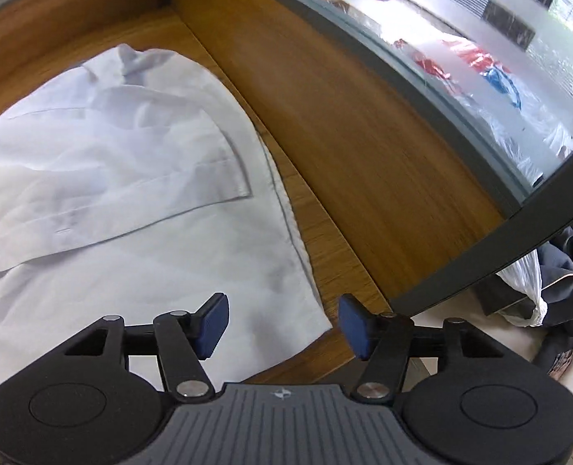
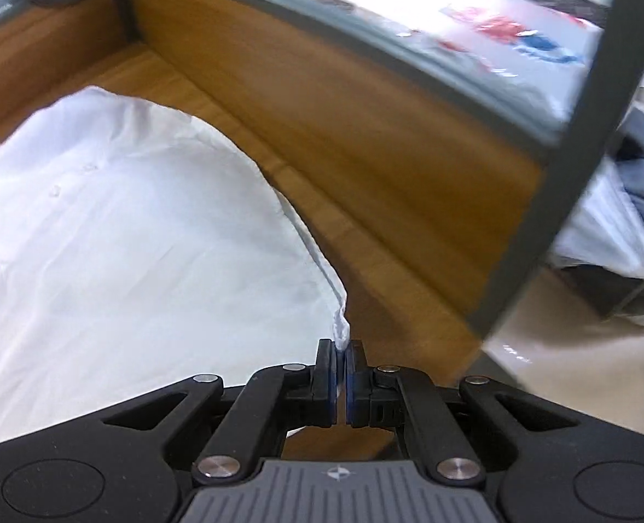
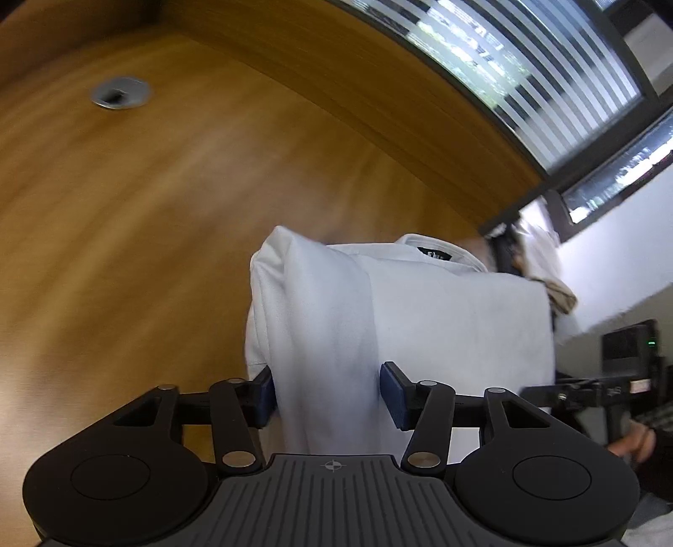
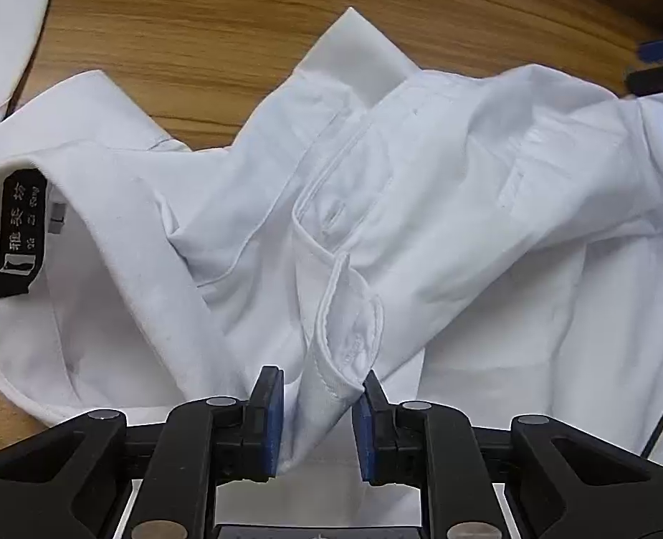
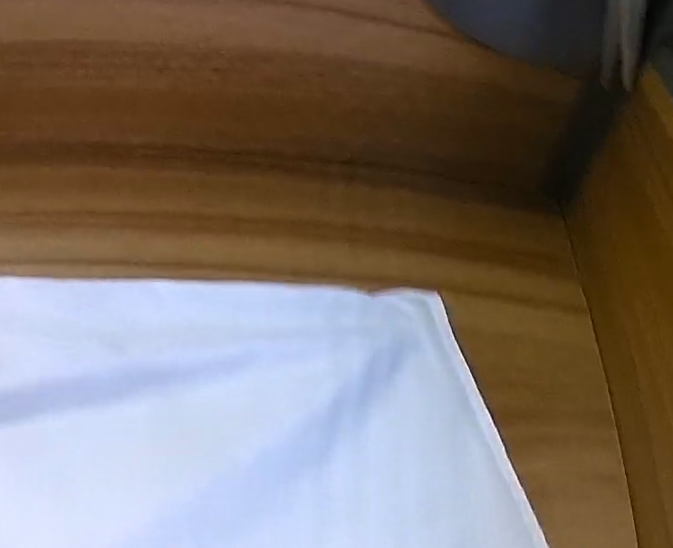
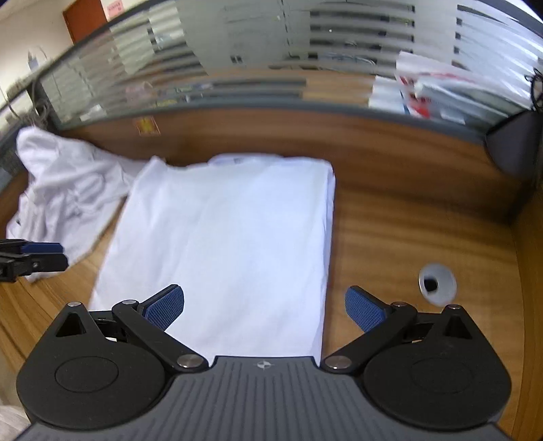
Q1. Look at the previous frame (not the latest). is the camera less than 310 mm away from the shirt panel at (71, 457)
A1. Yes.

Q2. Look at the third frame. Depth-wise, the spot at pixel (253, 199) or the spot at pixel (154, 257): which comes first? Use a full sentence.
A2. Measured from the camera, the closer of the spot at pixel (253, 199) and the spot at pixel (154, 257) is the spot at pixel (154, 257).

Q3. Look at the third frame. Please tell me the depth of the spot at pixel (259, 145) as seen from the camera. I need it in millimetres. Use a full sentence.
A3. Relative to the camera, the spot at pixel (259, 145) sits at a depth of 277 mm.

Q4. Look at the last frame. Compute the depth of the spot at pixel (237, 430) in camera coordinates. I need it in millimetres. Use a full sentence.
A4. The spot at pixel (237, 430) has a depth from the camera of 34 mm.

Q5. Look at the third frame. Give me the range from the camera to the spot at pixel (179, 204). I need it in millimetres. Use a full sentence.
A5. The camera depth at the spot at pixel (179, 204) is 208 mm.

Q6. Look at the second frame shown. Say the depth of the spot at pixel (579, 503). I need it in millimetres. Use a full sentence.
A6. Seen from the camera, the spot at pixel (579, 503) lies at a depth of 43 mm.

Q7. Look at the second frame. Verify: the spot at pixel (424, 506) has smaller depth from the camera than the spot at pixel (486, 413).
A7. Yes.

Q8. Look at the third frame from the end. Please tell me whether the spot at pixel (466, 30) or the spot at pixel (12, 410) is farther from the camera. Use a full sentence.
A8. Between the spot at pixel (466, 30) and the spot at pixel (12, 410), the object deeper in the scene is the spot at pixel (466, 30).

